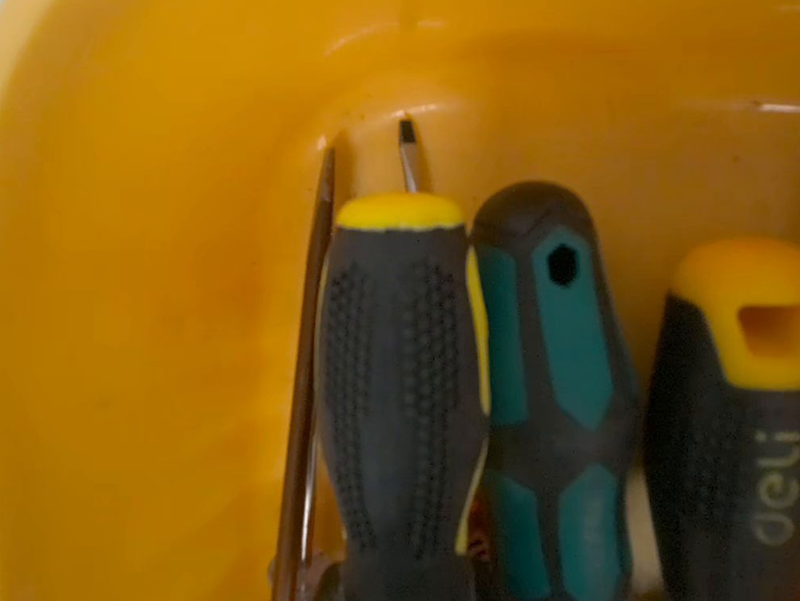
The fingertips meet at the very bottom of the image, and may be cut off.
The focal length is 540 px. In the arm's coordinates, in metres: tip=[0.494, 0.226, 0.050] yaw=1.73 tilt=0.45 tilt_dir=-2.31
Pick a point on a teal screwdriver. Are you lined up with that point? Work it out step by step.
Teal screwdriver: pixel (562, 366)
Going straight down, the gripper lands at: (410, 591)
Gap right in the picture ≈ 0.025 m
Gap up in the picture ≈ 0.041 m
Picture right, in the arm's axes = (cos(yaw), sin(yaw)) = (cos(1.73), sin(1.73)) = (-0.159, 0.987)
Picture up, in the arm's axes = (-sin(yaw), cos(yaw)) = (-0.987, -0.159)
Move = gap right × picture right + gap up × picture up = 0.025 × (-0.159, 0.987) + 0.041 × (-0.987, -0.159) = (-0.044, 0.018) m
New position = tip + move = (0.494, 0.226) + (-0.044, 0.018) = (0.450, 0.244) m
Length of the move = √((-0.044)² + 0.018²) = 0.048 m
Lined up (within 0.02 m)? 0.048 ≥ 0.02, so no
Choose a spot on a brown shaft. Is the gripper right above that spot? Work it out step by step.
Brown shaft: pixel (295, 518)
Going straight down, the gripper lands at: (410, 591)
Gap right in the picture ≈ -0.033 m
Gap up in the picture ≈ -0.002 m
Picture right, in the arm's axes = (cos(yaw), sin(yaw)) = (cos(1.73), sin(1.73)) = (-0.159, 0.987)
Picture up, in the arm's axes = (-sin(yaw), cos(yaw)) = (-0.987, -0.159)
Move = gap right × picture right + gap up × picture up = -0.033 × (-0.159, 0.987) + (-0.002) × (-0.987, -0.159) = (0.007, -0.032) m
New position = tip + move = (0.494, 0.226) + (0.007, -0.032) = (0.501, 0.194) m
Length of the move = √(0.007² + (-0.032)²) = 0.033 m
Lined up (within 0.02 m)? 0.033 ≥ 0.02, so no
